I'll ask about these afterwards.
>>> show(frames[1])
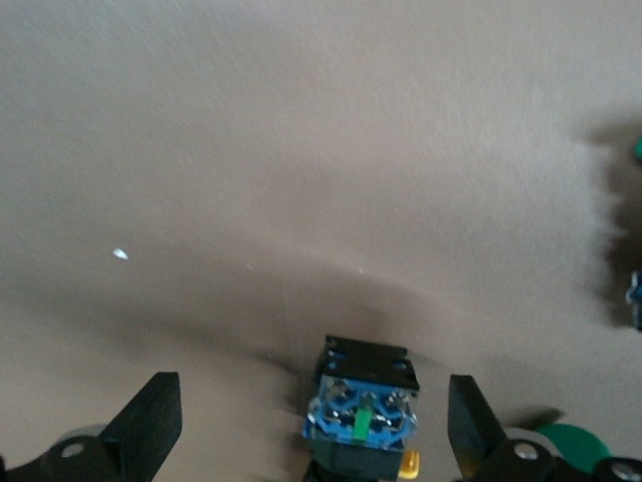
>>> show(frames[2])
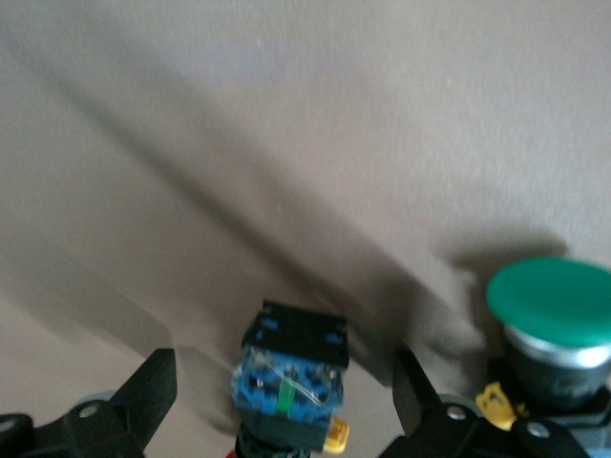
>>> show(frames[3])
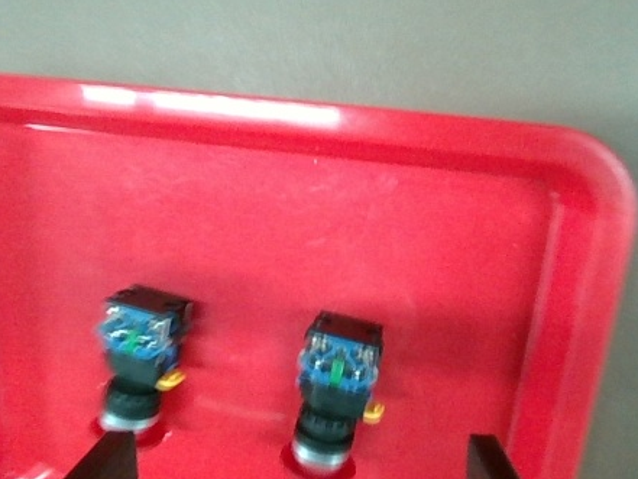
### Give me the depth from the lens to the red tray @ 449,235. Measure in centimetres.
26.2 cm

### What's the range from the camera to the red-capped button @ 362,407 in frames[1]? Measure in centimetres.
14.8 cm

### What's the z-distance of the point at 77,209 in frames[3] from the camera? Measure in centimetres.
29.5 cm

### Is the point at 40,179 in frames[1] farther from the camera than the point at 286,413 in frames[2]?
yes

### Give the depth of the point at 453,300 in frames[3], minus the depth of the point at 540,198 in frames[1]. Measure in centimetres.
11.6 cm

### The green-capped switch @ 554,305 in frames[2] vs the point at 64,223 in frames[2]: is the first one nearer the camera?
yes

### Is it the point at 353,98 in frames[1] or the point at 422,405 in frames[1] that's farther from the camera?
the point at 422,405 in frames[1]

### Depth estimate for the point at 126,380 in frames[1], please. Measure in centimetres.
18.1 cm

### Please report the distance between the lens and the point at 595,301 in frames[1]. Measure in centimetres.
16.3 cm

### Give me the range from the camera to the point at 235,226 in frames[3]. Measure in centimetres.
28.1 cm

